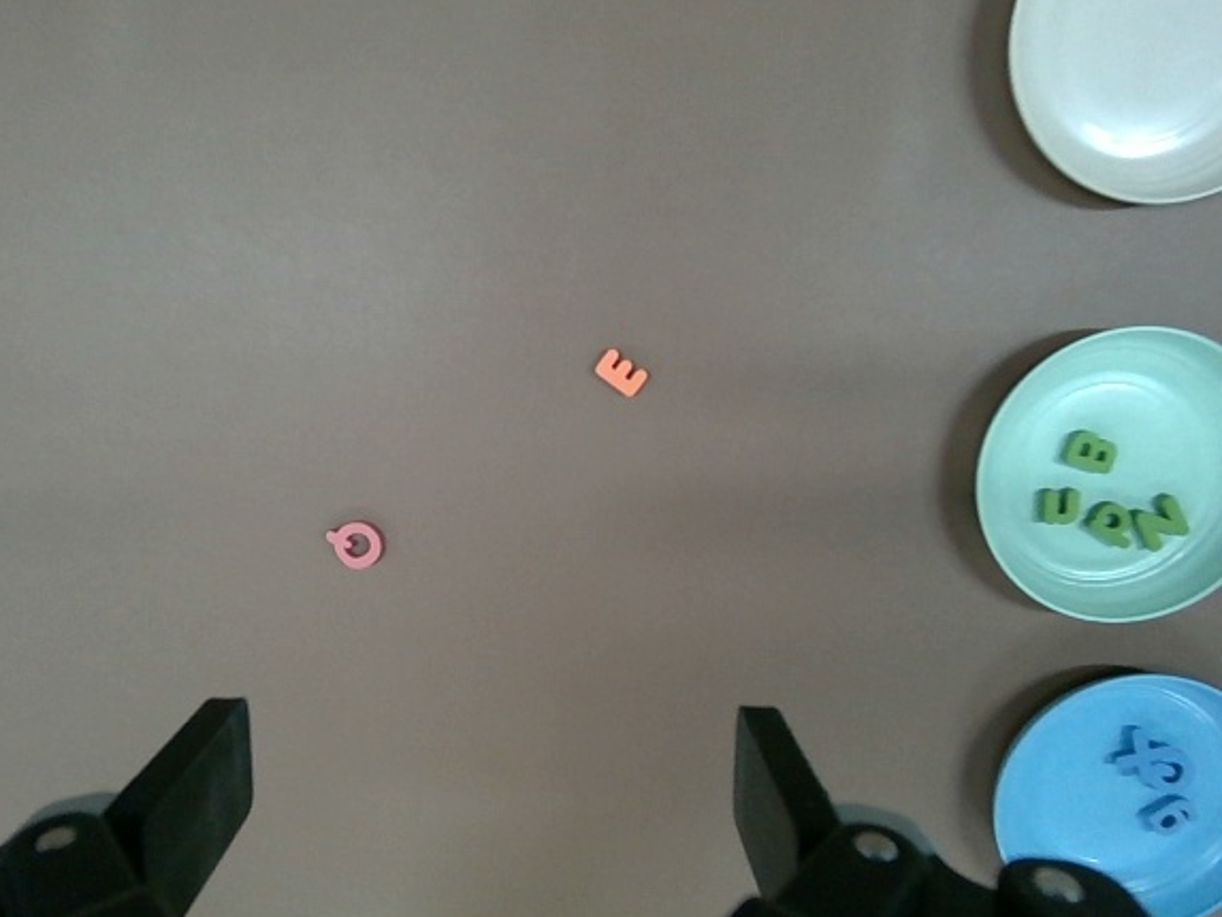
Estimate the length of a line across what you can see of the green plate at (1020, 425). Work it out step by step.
Actual size ≈ 19.4 cm
Edges: (1098, 333), (1098, 621)
Size in pixels = 621 - 333 = 288 px
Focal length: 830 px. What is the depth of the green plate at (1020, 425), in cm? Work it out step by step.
Distance from the camera = focal length · actual size / size in pixels = 830 · 19.4 / 288 = 55.9 cm
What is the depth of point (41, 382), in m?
0.566
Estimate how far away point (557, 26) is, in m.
0.527
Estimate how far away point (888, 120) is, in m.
0.531
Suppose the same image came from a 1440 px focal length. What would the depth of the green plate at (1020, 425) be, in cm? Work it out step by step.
Distance from the camera = focal length · actual size / size in pixels = 1440 · 19.4 / 288 = 97.0 cm
